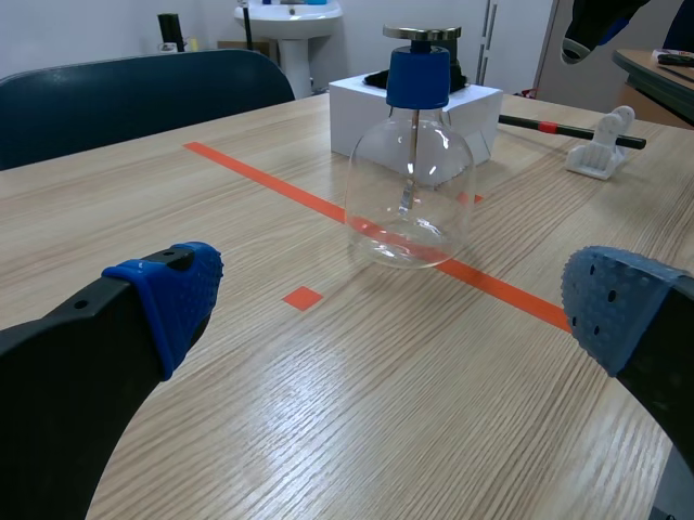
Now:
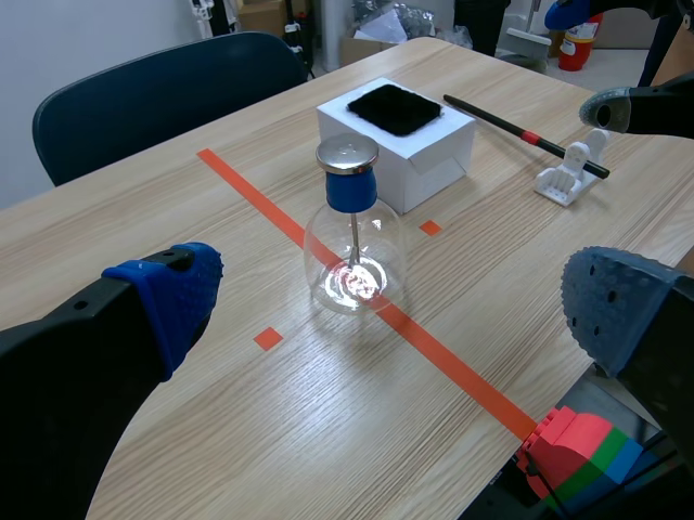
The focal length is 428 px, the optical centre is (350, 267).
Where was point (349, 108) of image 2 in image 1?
[367, 82]
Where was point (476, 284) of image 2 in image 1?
[544, 240]
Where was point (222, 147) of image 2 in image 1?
[212, 141]
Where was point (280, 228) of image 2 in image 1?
[294, 199]
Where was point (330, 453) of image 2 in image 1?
[429, 424]
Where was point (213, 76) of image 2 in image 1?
[199, 85]
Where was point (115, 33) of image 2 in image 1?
hidden
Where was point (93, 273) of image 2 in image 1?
[49, 242]
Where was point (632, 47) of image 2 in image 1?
hidden
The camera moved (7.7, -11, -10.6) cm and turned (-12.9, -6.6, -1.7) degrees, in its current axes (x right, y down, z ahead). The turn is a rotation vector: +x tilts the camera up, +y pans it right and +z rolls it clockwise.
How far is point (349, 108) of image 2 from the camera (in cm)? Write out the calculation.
Match in image 1: (367, 82)
Lens distortion: small
Corrected for the turn = (367, 82) rotated by (12.9, 6.6, 1.7) degrees = (431, -49)
Shift in y = -49 - 108 = -157 px
Pixels from centre = -49 - 267 = -316 px
Depth = (focal length * move down - pixels from centre * move ahead) / shift = (428 * (-11) - (-316) * (-10.6)) / (-157) = (-4708 - 3349.6) / (-157) = -8057.6 / (-157) = 51.3 cm
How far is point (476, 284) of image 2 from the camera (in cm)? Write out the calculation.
Match in image 1: (544, 240)
Lens distortion: small
Corrected for the turn = (544, 240) rotated by (12.9, 6.6, 1.7) degrees = (619, 142)
Shift in x = 619 - 476 = 143 px
Pixels from centre = 619 - 350 = 269 px
Depth = (focal length * move right - pixels from centre * move ahead) / shift = (428 * 7.7 - 269 * (-10.6)) / 143 = (3295.6 - (-2851.4)) / 143 = 6147 / 143 = 43.0 cm
